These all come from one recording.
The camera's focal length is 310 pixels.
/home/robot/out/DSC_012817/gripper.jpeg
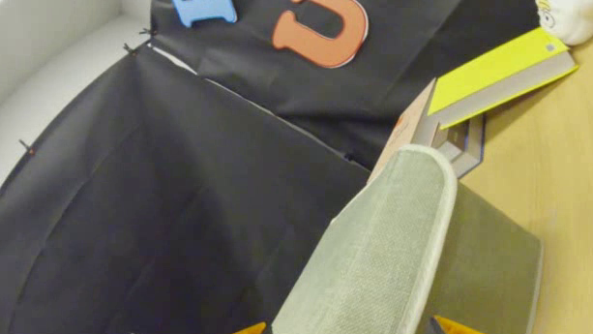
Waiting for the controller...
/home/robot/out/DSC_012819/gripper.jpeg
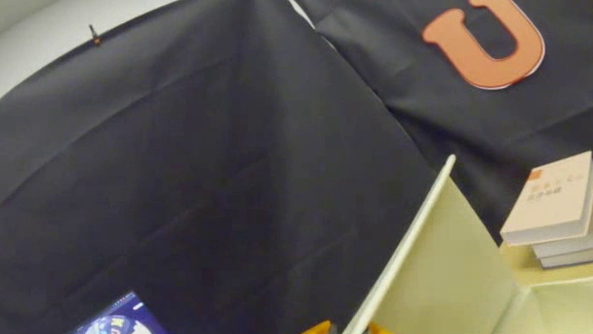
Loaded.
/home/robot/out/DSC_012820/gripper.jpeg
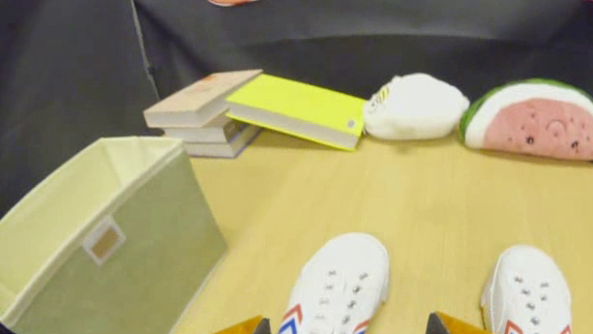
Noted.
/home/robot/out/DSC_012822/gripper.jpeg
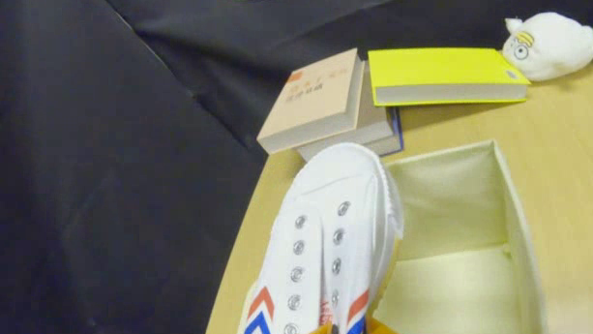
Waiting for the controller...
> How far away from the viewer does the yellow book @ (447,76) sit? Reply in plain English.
I'd estimate 0.439 meters.
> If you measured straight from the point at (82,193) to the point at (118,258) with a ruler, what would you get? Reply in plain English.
I get 0.220 meters.
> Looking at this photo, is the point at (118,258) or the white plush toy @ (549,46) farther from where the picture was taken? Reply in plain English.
The more distant is the point at (118,258).
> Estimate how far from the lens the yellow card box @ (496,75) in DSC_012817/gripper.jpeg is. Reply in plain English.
Close to 0.404 meters.
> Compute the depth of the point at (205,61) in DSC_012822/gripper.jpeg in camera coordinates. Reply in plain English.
About 0.936 meters from the camera.
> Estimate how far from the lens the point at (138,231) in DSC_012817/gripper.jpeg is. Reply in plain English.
Close to 0.997 meters.
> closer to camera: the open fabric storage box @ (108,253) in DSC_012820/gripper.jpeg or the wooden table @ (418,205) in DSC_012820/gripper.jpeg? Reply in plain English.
The open fabric storage box is closest.
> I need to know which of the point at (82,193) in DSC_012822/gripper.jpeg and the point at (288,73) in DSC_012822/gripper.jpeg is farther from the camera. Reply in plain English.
the point at (288,73) in DSC_012822/gripper.jpeg
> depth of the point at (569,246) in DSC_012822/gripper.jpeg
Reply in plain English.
Depth: 0.232 meters.
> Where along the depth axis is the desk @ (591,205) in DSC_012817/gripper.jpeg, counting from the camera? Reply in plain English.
0.180 meters.
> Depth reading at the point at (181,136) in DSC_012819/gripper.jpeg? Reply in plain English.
Depth: 0.935 meters.
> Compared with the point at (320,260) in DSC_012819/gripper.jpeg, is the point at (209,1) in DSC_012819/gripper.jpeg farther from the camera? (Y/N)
Y.
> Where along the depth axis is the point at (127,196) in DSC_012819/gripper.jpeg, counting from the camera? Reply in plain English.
It's 0.838 meters away.
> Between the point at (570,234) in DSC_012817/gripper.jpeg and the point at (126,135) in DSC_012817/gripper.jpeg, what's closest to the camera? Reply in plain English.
The nearer one is the point at (570,234) in DSC_012817/gripper.jpeg.
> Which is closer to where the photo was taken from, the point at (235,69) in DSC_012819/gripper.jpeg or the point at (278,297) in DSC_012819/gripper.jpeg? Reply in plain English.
The point at (278,297) in DSC_012819/gripper.jpeg is the nearer one.
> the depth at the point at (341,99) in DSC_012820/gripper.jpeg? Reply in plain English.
I'd say 0.645 meters.
